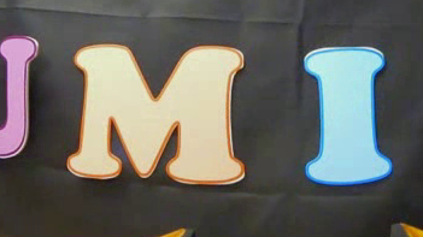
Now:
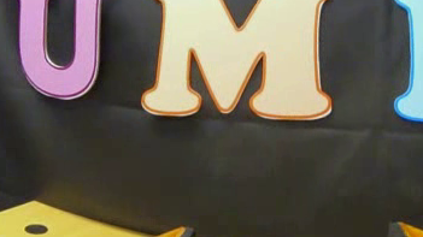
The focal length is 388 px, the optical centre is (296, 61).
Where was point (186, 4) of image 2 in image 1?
[106, 74]
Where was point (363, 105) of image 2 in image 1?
[276, 170]
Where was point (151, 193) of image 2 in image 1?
out of view
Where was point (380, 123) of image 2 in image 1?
[292, 186]
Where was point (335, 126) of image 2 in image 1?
[249, 190]
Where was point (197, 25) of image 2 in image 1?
[116, 95]
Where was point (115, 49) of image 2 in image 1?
[42, 115]
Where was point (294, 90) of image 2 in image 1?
[208, 157]
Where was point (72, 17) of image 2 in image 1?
[5, 82]
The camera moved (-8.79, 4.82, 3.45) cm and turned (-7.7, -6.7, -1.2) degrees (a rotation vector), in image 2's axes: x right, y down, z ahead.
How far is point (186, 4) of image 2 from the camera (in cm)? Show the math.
Same point in image 1: (106, 74)
Lens distortion: too large to triangulate
Estimated depth ≈ 76.7 cm
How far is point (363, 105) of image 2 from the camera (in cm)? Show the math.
Same point in image 1: (276, 170)
Lens distortion: too large to triangulate
Estimated depth ≈ 74.3 cm
